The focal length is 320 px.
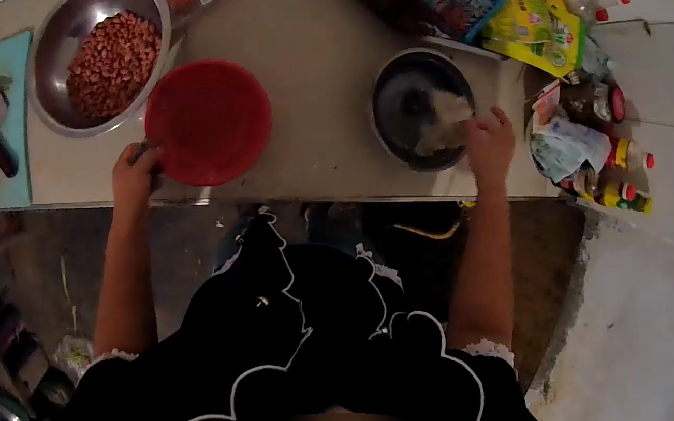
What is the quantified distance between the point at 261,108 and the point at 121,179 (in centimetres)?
21.2

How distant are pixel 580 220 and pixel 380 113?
55.8 cm

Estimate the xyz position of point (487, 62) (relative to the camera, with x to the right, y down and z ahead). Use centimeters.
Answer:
(32.0, -30.8, 56.5)

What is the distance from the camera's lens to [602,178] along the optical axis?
1.835 ft

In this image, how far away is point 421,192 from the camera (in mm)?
596

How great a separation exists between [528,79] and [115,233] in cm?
82.8

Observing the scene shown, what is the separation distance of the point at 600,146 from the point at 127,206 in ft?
2.79

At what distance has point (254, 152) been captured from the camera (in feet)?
1.47

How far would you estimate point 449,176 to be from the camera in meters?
0.60

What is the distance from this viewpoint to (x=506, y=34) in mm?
485

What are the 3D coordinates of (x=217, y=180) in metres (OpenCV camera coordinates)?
(-0.187, -0.048, 0.474)

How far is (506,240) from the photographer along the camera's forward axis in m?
0.38

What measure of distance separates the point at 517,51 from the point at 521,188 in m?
0.34

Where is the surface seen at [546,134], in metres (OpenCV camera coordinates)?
(0.452, -0.161, 0.562)

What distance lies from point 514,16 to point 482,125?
0.30m

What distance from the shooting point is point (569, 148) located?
0.53 m

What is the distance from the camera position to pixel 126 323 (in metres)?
0.33

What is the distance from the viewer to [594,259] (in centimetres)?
64.7
